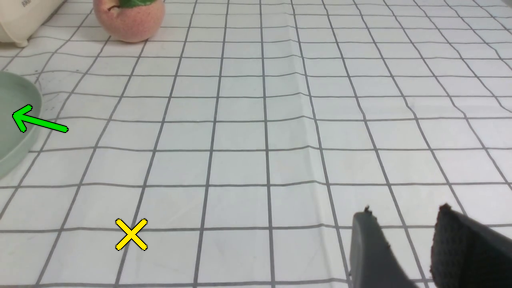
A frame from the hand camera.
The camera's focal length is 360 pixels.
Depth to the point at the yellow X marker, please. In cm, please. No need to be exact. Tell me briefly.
Approximately 24 centimetres.
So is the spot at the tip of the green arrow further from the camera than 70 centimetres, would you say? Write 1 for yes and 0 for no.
0
